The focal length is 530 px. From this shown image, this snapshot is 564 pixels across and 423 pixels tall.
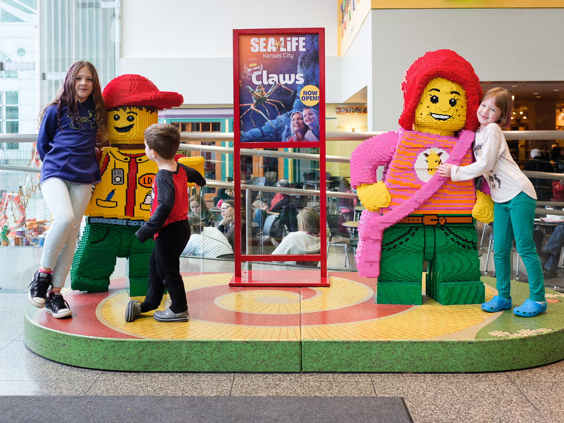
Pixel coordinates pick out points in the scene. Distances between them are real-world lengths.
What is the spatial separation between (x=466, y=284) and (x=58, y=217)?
213cm

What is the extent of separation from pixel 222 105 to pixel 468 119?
8.04m

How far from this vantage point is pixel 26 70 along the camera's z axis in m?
8.35

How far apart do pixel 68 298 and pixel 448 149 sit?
2.24m

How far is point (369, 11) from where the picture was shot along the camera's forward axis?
684 centimetres

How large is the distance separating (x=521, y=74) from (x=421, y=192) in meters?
5.01

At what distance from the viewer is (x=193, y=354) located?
2.23 m

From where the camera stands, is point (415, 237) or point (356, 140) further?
point (356, 140)

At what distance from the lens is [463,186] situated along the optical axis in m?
2.78

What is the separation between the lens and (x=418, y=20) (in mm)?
6699

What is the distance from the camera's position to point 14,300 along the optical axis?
3511 millimetres

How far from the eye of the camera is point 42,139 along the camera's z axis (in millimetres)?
2690

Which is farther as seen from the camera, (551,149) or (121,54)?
(121,54)

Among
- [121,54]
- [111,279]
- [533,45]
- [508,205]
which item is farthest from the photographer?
[121,54]

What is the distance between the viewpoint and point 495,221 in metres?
2.70

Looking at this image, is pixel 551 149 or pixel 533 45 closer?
pixel 551 149

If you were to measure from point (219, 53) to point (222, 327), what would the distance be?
358 inches

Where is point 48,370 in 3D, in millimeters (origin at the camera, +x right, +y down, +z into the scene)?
(-1025, 699, 2291)

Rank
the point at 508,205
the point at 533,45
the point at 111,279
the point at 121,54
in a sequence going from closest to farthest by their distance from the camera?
the point at 508,205 → the point at 111,279 → the point at 533,45 → the point at 121,54

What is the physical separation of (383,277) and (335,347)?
708mm

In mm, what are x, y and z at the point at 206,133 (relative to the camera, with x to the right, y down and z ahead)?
(-532, -547, 3680)

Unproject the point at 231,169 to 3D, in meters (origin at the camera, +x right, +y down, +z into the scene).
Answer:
(-0.39, -0.33, 4.08)

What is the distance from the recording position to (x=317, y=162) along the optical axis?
12.5ft
